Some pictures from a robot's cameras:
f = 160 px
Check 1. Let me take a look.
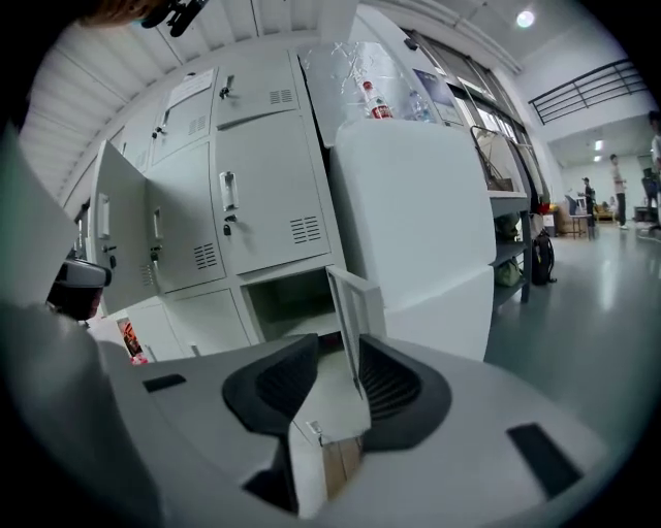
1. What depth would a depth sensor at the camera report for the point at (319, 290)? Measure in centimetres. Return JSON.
{"result_cm": 77.9}
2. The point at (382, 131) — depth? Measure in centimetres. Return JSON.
{"result_cm": 32.1}
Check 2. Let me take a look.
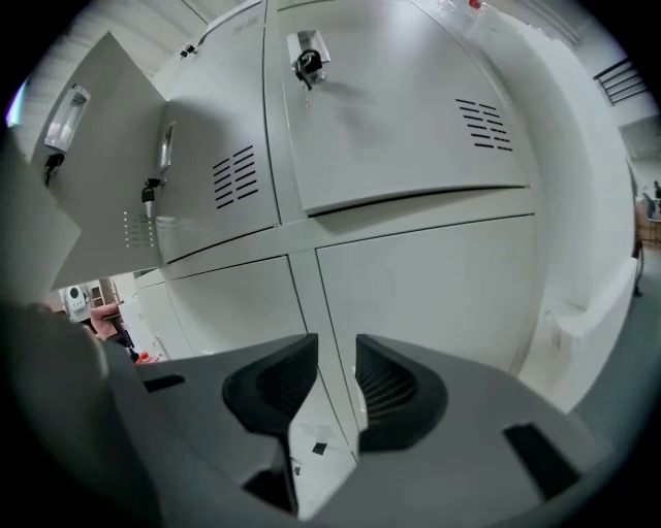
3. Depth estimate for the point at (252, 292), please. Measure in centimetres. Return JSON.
{"result_cm": 17.2}
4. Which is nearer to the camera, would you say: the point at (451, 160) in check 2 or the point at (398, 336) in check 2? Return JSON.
{"result": "point at (451, 160) in check 2"}
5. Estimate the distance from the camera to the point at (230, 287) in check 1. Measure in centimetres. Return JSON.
{"result_cm": 37.6}
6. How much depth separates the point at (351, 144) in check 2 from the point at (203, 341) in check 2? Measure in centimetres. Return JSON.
{"result_cm": 10.7}
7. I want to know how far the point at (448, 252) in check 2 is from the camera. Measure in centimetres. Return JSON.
{"result_cm": 12.5}
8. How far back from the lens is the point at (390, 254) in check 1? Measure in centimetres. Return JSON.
{"result_cm": 35.9}
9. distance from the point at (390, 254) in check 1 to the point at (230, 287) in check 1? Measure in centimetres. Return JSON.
{"result_cm": 42.5}
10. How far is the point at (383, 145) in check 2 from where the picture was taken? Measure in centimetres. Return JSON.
{"result_cm": 10.7}
